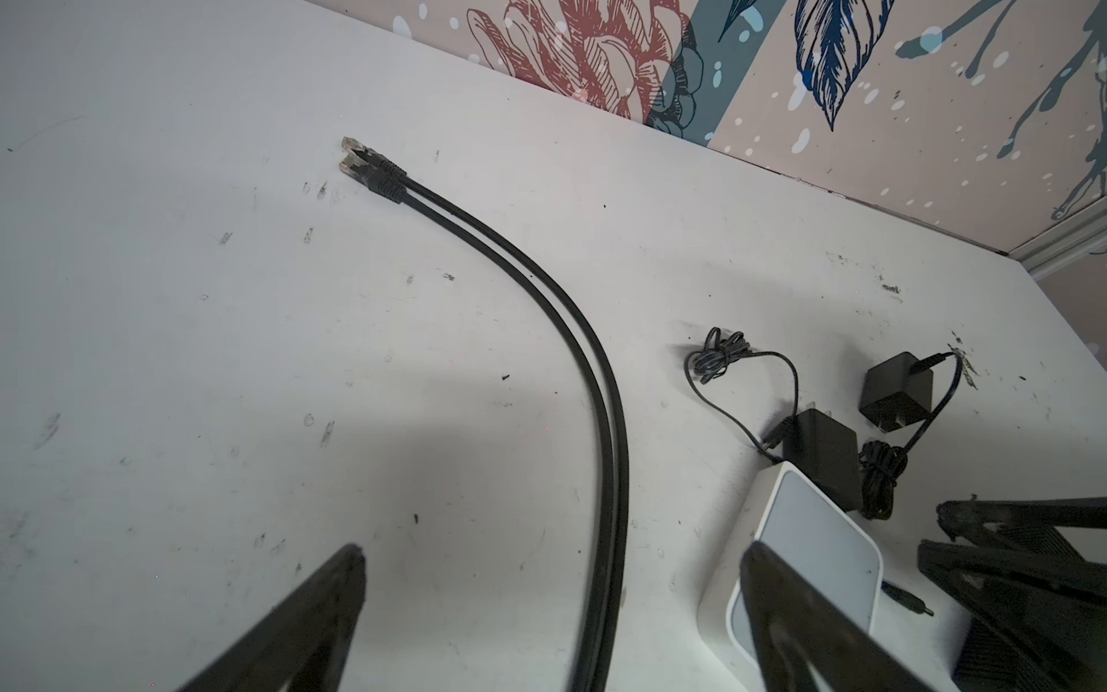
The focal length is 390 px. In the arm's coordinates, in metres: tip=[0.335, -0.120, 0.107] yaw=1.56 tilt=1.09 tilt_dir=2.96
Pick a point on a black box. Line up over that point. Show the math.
Black box: pixel (893, 405)
Spot straight below the gripper: (479, 589)
Error right in the picture ~ 0.292 m
Error up in the picture ~ 0.110 m
Picture right, in the arm's axes = (cos(yaw), sin(yaw)) = (cos(1.56), sin(1.56)) = (0.011, 1.000)
Picture up, in the arm's axes = (-sin(yaw), cos(yaw)) = (-1.000, 0.011)
Move = error right * picture right + error up * picture up = 0.292 * (0.011, 1.000) + 0.110 * (-1.000, 0.011) = (-0.107, 0.293) m
Goal = tip + move = (0.335, -0.120) + (-0.107, 0.293) = (0.228, 0.173) m
Length of the move = sqrt((-0.107)**2 + 0.293**2) = 0.312 m
Lined up before moving (within 0.02 m)? 0.312 >= 0.02, so no
